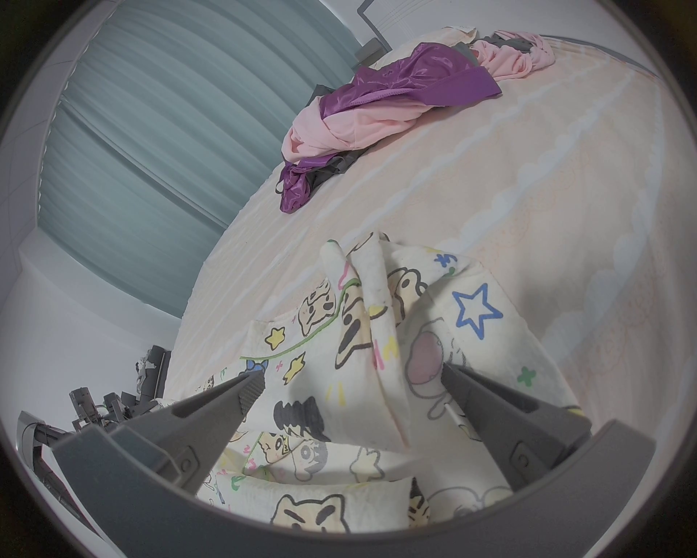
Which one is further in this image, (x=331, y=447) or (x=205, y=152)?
(x=205, y=152)

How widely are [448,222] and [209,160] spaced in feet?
5.42

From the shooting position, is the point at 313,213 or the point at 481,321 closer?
the point at 481,321

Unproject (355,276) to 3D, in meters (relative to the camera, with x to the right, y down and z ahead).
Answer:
(0.004, -0.002, 0.100)

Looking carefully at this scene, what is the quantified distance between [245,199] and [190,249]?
2.392 feet

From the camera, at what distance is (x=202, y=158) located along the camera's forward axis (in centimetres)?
100.9

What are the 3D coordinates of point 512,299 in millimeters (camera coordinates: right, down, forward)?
(78, 9, 72)

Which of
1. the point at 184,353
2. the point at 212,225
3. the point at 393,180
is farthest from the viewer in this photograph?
the point at 212,225

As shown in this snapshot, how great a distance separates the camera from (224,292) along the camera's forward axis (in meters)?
0.39

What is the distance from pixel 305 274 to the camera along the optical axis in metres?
0.19

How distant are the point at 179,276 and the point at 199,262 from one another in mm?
328

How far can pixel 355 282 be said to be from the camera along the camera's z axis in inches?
3.93

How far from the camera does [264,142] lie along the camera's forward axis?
43.03 inches

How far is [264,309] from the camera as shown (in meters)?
0.21

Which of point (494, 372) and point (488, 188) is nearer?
point (494, 372)

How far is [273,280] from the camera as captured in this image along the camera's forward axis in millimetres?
233

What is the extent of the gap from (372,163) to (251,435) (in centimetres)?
33.1

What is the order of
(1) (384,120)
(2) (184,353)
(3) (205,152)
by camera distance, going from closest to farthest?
(1) (384,120) → (2) (184,353) → (3) (205,152)

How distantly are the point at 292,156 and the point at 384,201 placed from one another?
0.19 metres

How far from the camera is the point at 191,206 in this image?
1.19 m

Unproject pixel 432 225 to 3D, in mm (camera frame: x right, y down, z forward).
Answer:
(59, -37, 120)

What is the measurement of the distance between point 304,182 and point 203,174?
4.747 feet

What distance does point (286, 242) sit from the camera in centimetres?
26.6
